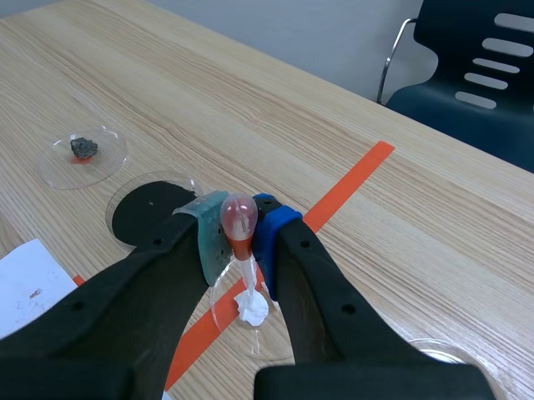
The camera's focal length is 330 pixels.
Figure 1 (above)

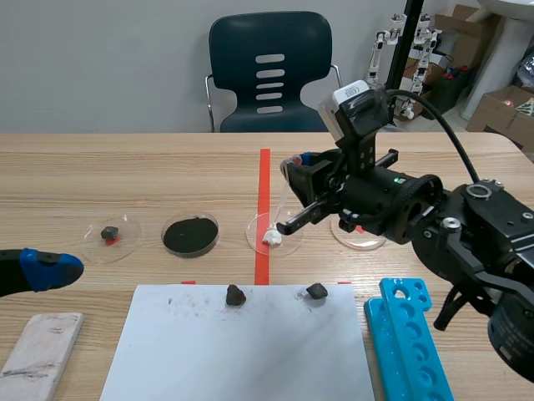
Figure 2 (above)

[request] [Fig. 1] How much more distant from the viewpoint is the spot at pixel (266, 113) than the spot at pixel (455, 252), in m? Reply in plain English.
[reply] Something like 0.119m.
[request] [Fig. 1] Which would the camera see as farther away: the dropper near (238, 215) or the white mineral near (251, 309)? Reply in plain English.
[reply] Farther: the white mineral
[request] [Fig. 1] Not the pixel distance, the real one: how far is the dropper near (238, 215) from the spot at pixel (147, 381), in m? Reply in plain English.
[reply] Estimated: 0.050m.
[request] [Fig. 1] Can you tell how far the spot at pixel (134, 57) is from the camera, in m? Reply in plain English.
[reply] 0.488m or so.
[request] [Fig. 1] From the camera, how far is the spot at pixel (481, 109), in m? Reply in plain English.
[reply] It's roughly 0.898m from the lens.
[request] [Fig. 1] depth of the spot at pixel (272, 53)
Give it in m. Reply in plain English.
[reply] It's roughly 1.041m from the lens.
